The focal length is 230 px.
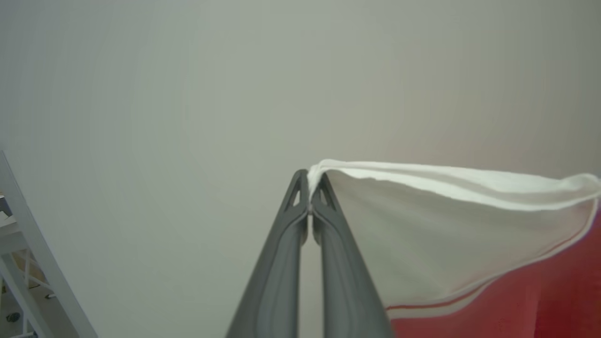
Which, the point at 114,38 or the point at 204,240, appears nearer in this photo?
the point at 114,38

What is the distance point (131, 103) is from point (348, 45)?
293 mm

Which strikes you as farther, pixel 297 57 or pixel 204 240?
pixel 204 240

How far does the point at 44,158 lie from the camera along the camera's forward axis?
30.9cm

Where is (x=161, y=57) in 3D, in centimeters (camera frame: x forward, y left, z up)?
(28.4, 17.5, 13.1)

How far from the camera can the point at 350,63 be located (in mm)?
298

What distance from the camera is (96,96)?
290 mm

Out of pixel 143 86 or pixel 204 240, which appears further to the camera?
pixel 204 240

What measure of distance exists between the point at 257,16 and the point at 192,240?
1.081ft

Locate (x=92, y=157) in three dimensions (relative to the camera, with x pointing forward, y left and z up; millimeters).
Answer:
(310, 290, 5)

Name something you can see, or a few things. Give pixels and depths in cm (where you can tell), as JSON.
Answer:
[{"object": "plain pale wall", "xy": [188, 94], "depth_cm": 29.6}, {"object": "garment", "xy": [445, 234]}]

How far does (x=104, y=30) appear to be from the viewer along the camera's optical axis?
276 millimetres

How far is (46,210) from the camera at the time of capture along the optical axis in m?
0.325

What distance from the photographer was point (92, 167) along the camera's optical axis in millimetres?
314

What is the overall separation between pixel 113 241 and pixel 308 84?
1.241 ft

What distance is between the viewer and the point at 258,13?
28.1cm

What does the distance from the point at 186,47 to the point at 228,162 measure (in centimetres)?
15.5

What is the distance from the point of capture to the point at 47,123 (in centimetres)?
30.1
